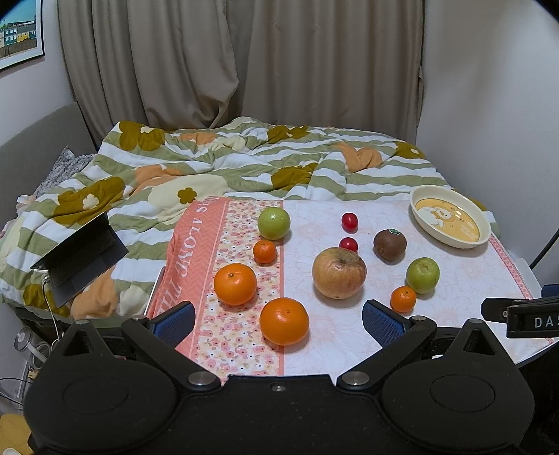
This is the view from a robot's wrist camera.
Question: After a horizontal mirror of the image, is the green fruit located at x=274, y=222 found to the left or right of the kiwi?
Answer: right

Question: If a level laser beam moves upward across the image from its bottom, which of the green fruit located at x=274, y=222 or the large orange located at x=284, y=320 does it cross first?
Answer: the large orange

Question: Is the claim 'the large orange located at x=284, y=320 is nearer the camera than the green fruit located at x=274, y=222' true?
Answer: yes

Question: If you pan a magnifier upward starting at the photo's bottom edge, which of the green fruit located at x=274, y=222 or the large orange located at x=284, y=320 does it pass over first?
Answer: the large orange

